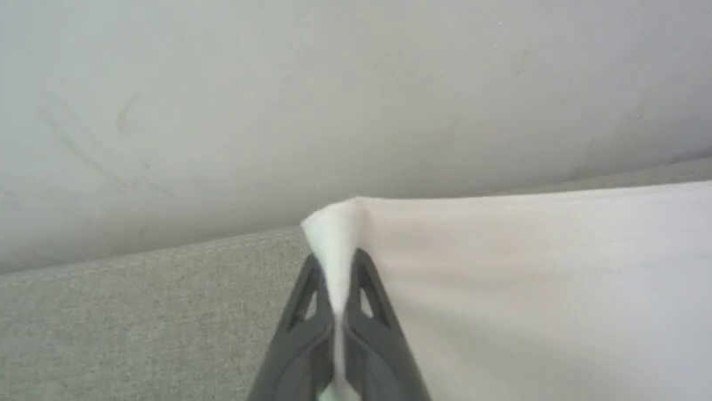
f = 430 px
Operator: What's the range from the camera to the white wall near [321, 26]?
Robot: 0.224 m
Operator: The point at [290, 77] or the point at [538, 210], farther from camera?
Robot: the point at [290, 77]
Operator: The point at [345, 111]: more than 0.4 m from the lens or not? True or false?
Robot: false
